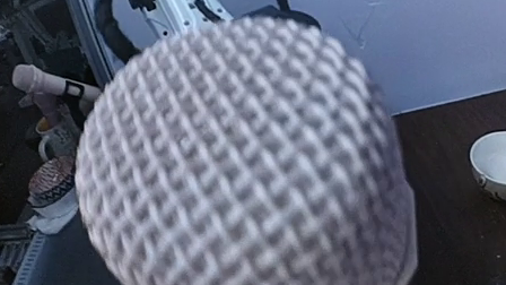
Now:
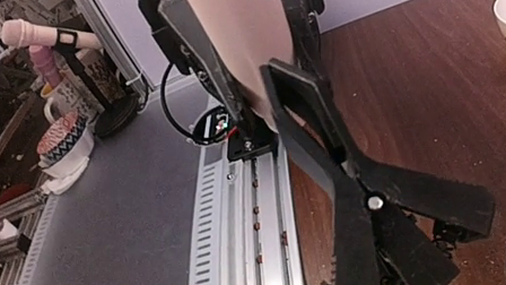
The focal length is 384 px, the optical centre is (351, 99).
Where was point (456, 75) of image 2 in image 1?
[427, 204]
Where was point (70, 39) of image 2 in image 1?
[77, 91]
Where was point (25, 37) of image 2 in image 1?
[35, 86]
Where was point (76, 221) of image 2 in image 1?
[64, 267]
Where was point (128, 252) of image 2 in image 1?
out of view
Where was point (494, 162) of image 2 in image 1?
out of view
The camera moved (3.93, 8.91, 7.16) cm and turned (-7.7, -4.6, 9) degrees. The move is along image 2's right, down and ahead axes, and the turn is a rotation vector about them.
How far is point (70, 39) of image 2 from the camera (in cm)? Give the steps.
In image 1: (77, 91)
Lens distortion: too large to triangulate
Depth by eye ~ 56.0 cm
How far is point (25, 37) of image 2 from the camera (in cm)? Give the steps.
In image 1: (35, 86)
Lens distortion: too large to triangulate
Depth by eye ~ 46.9 cm
